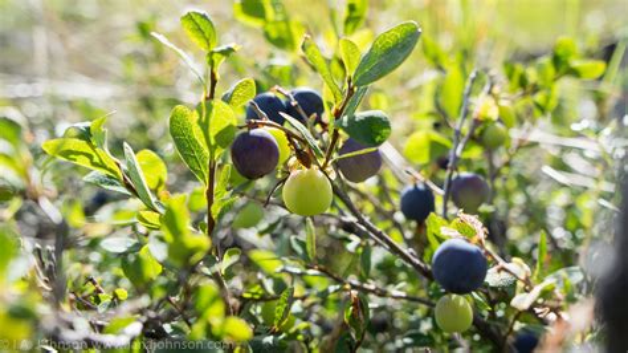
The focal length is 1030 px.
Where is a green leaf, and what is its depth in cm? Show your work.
Position in the image: (82, 154)
Edges: (44, 142), (121, 173)
Size in pixels = √((121 - 44)² + (173 - 142)²) = 83 px
True size ≈ 1.3 cm
Distance from the camera = focal length × true size / size in pixels = 1030 × 1.3 / 83 = 16.1 cm
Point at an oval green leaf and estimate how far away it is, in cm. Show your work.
Position in the image: (387, 52)
Edges: (355, 84), (416, 24)
Size in pixels = √((416 - 355)² + (84 - 24)²) = 86 px
True size ≈ 1.4 cm
Distance from the camera = focal length × true size / size in pixels = 1030 × 1.4 / 86 = 16.8 cm
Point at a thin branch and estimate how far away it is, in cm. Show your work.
Position in the image: (457, 138)
Edges: (443, 216), (473, 69)
Size in pixels = √((473 - 443)² + (216 - 69)²) = 150 px
True size ≈ 3.0 cm
Distance from the camera = focal length × true size / size in pixels = 1030 × 3.0 / 150 = 20.6 cm
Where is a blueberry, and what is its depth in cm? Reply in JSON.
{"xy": [459, 266], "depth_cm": 16.3}
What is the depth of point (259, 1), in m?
0.220
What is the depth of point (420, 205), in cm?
20.4
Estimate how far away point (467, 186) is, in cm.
21.0
